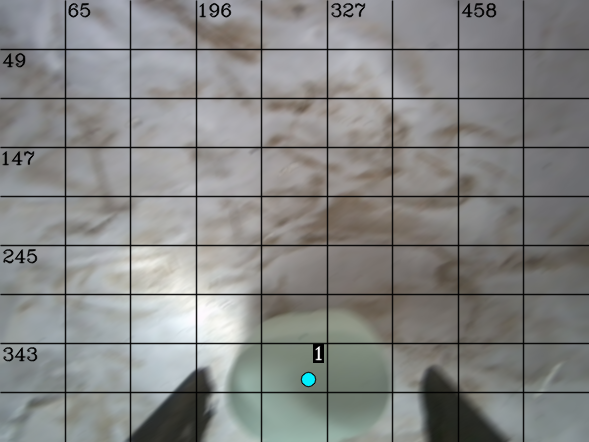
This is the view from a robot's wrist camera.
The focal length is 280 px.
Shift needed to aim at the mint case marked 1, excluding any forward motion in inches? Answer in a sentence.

In the wrist camera view, aligning the jaws with the mint case marked 1 takes a move of 0.1 inches left and 0.1 inches up.

